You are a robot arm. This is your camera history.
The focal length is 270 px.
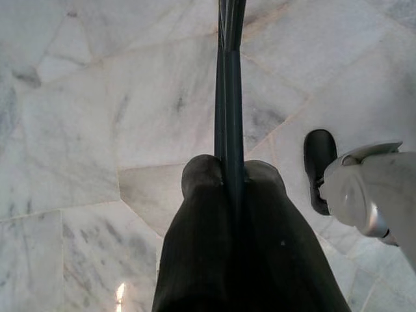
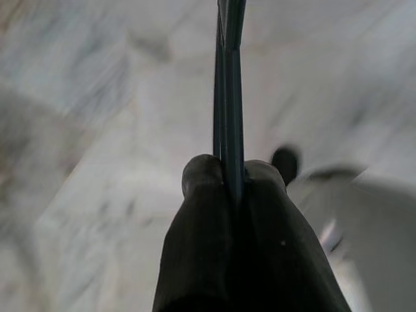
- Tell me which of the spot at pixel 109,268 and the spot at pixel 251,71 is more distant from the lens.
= spot at pixel 109,268
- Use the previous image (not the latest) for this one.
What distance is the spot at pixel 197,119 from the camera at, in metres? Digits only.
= 0.68
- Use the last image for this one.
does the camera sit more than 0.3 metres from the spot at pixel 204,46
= Yes
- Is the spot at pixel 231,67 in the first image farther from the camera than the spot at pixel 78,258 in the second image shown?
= No
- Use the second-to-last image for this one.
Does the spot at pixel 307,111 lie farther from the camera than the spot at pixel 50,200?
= No
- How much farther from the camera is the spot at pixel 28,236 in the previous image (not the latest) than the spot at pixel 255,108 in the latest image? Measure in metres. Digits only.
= 0.22
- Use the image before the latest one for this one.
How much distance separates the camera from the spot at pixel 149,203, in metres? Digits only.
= 0.73
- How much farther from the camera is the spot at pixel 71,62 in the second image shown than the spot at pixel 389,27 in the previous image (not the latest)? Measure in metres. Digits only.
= 0.09
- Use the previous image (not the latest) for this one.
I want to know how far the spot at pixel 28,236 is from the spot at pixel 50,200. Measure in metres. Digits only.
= 0.15
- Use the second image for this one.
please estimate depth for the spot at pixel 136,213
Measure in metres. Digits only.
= 0.68
